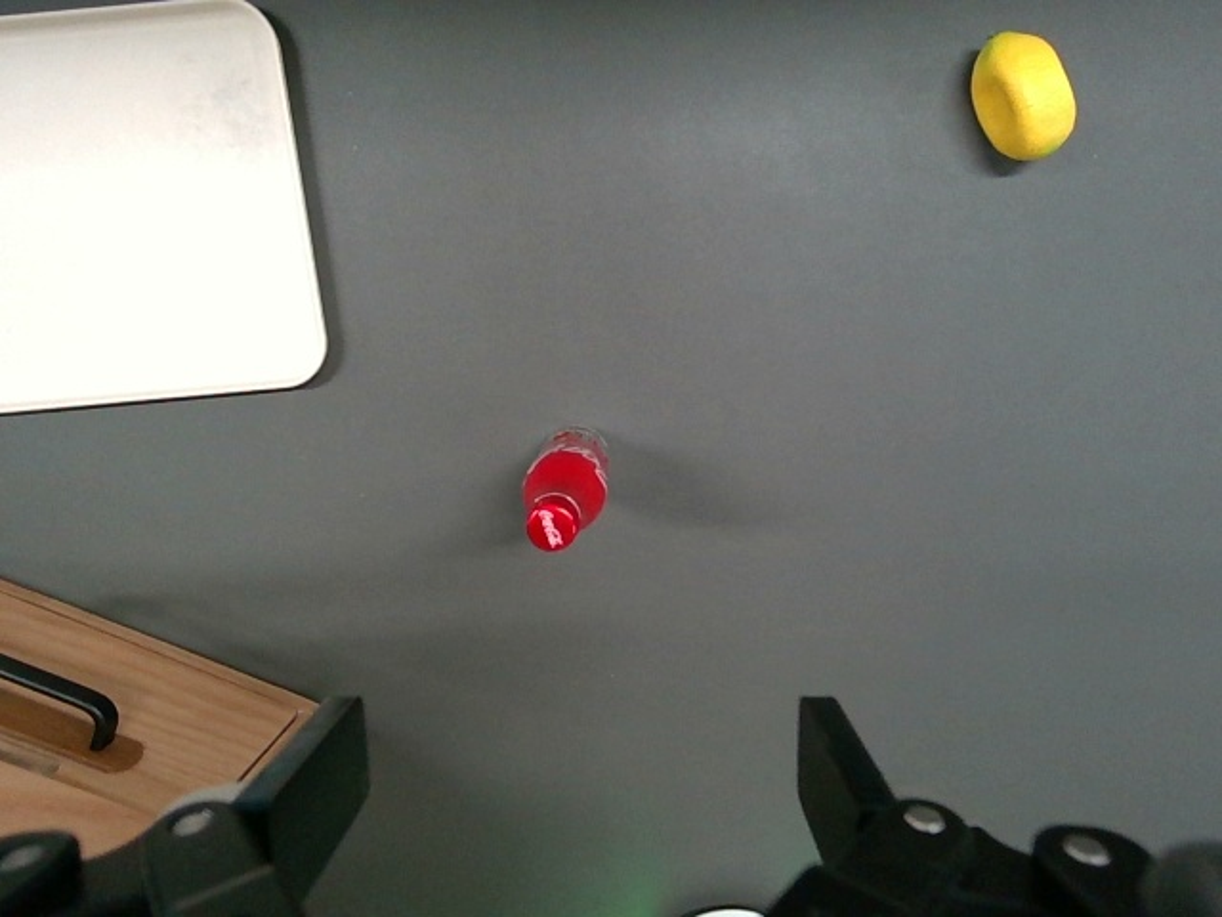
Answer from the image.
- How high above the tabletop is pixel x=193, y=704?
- Pixel x=193, y=704 is 50 millimetres above the tabletop.
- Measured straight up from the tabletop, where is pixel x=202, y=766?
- Measured up from the tabletop, pixel x=202, y=766 is at 101 millimetres.
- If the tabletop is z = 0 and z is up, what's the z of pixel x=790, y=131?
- Measured up from the tabletop, pixel x=790, y=131 is at 0 millimetres.
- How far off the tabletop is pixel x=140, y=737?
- Pixel x=140, y=737 is 100 millimetres above the tabletop.
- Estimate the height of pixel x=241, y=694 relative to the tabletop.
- Relative to the tabletop, the height of pixel x=241, y=694 is 22 millimetres.
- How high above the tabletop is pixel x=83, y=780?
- Pixel x=83, y=780 is 148 millimetres above the tabletop.
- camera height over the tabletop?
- The lens's height over the tabletop is 558 millimetres.
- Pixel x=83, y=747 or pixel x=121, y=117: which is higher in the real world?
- Of pixel x=83, y=747 and pixel x=121, y=117, pixel x=83, y=747 is higher.
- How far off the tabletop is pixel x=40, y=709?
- Relative to the tabletop, the height of pixel x=40, y=709 is 111 millimetres.
